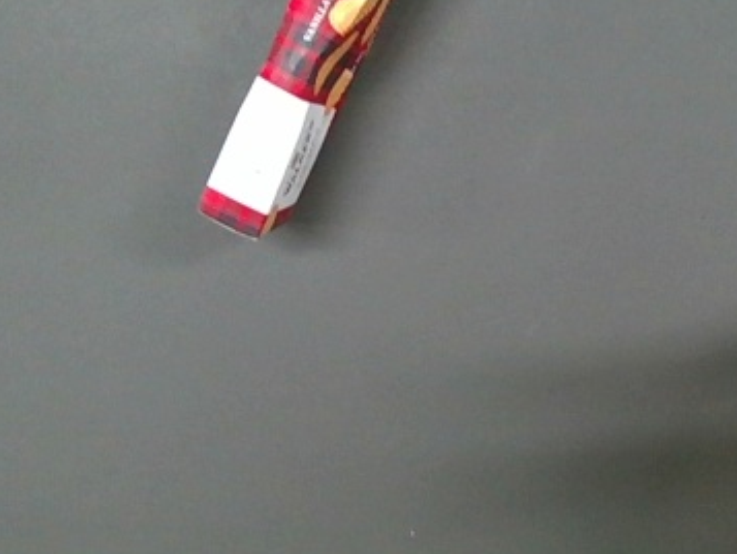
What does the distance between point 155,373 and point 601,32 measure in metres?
0.417

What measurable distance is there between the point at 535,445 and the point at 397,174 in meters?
0.239

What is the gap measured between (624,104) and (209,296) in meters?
0.338

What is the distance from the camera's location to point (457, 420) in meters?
0.628

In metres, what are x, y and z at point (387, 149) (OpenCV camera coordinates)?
(0.015, -0.091, 0.596)

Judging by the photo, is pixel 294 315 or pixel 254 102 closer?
pixel 254 102

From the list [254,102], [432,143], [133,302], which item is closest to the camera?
[254,102]

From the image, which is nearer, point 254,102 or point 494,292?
point 254,102

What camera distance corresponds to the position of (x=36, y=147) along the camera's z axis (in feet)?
2.019

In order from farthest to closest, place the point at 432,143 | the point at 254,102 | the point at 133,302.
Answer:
the point at 133,302 > the point at 432,143 > the point at 254,102

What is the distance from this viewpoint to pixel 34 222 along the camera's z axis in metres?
0.625

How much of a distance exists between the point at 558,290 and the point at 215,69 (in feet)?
0.965

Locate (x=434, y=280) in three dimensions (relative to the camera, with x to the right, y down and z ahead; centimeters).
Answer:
(5.1, 0.3, 61.0)

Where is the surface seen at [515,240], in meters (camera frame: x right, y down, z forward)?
(0.111, -0.027, 0.600)

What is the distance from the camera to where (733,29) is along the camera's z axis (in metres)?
0.561

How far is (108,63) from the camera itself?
60.1 cm

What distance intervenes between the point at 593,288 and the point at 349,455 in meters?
0.234

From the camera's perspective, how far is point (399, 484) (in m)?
0.641

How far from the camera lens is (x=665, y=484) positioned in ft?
2.045

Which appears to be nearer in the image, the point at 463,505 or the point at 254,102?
the point at 254,102

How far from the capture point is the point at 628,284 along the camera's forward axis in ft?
1.962

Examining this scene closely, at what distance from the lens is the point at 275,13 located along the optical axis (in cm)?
58.6

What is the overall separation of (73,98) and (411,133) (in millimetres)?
240
